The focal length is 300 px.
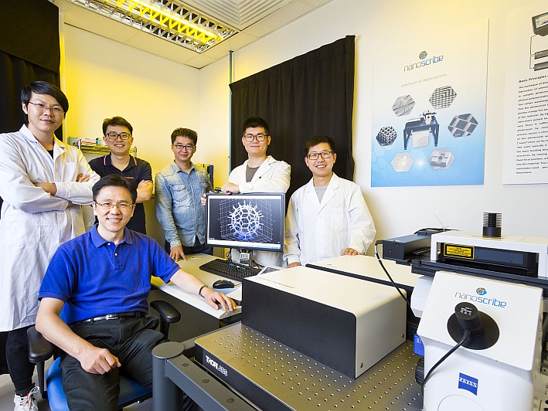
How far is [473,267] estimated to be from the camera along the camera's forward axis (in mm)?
649

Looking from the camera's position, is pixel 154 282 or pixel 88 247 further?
pixel 154 282

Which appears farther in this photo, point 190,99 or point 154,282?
point 190,99

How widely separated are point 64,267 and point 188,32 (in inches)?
97.1

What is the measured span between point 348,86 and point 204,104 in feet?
6.95

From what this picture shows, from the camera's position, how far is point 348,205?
2130mm

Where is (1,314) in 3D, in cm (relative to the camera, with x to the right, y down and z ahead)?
(-146, 58, 156)

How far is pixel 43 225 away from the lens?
5.41 feet

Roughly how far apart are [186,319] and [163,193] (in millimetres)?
1009

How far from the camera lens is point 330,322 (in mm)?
695

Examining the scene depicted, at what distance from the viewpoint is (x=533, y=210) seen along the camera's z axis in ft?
5.66

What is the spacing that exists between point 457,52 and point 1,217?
2.85 metres

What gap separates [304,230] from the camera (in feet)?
7.23

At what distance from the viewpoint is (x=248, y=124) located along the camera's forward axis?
2429mm

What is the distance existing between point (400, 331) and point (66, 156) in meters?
2.06

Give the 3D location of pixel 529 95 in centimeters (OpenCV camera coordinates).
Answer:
(138, -60, 170)

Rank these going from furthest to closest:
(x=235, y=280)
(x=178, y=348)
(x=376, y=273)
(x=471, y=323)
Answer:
(x=235, y=280), (x=376, y=273), (x=178, y=348), (x=471, y=323)

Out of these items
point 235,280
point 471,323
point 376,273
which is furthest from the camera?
point 235,280

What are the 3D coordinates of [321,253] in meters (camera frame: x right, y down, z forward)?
(0.32, 0.33, 2.09)

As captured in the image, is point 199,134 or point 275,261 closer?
point 275,261

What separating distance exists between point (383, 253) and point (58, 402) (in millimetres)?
1252

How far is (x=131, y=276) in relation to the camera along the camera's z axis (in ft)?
4.84

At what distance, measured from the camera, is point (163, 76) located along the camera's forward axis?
3.54 metres
